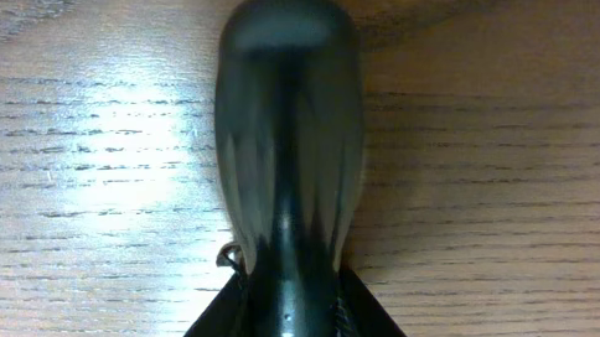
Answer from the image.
### farther from camera: the surface at column 458, row 102 than the surface at column 104, row 305?
A. No
B. Yes
A

### how far is it the surface at column 551, row 233 to the surface at column 435, row 257
2.5 centimetres.

### How far are the surface at column 200, row 242 and the surface at column 104, row 305 from each other?
A. 6.5 centimetres
B. 3.4 centimetres
B

### Quick one: depth of the surface at column 551, row 233?
A. 2.3 centimetres
B. 1.2 centimetres
C. 4.5 centimetres
D. 8.7 centimetres
D

### How far back from the lens is the surface at column 435, row 257?
A. 5.2 centimetres
B. 16.0 centimetres
C. 3.0 centimetres
D. 9.1 centimetres
D

### If I'm looking through this camera, how far away is the surface at column 200, row 242?
A. 8.9 centimetres
B. 66.4 centimetres
C. 34.0 centimetres
D. 17.4 centimetres
A

### Estimate depth: the surface at column 208, row 248.
A. 19.5 centimetres
B. 42.3 centimetres
C. 9.0 centimetres
D. 91.7 centimetres
C

### Is it more than 20 centimetres from the camera to the surface at column 158, row 213?
A. No
B. Yes
A

